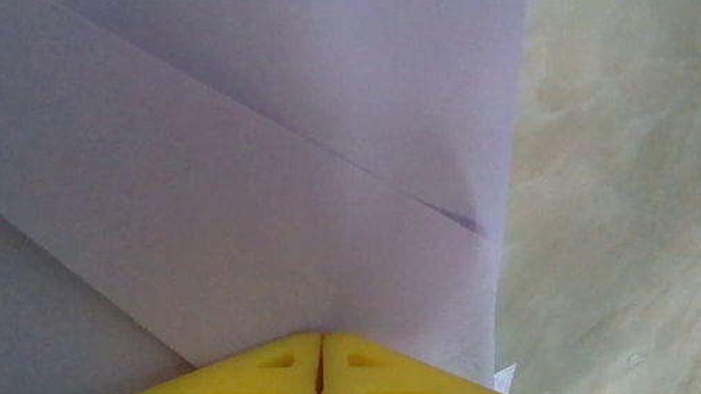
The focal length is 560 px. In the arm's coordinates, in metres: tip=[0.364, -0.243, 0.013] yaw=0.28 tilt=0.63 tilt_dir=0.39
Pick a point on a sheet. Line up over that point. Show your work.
Sheet: at (225, 166)
Spot straight below the gripper: (318, 357)
Offset right in the picture ≈ -0.016 m
Offset up in the picture ≈ 0.040 m
Picture right, in the arm's axes = (cos(yaw), sin(yaw)) = (cos(0.28), sin(0.28)) = (0.961, 0.276)
Picture up, in the arm's axes = (-sin(yaw), cos(yaw)) = (-0.276, 0.961)
Move = offset right * picture right + offset up * picture up = -0.016 * (0.961, 0.276) + 0.040 * (-0.276, 0.961) = (-0.026, 0.034) m
Goal = tip + move = (0.364, -0.243) + (-0.026, 0.034) = (0.338, -0.209) m
Length of the move = sqrt((-0.026)^2 + 0.034^2) = 0.043 m
Lined up already (within 0.02 m)? 0.043 >= 0.02, so no
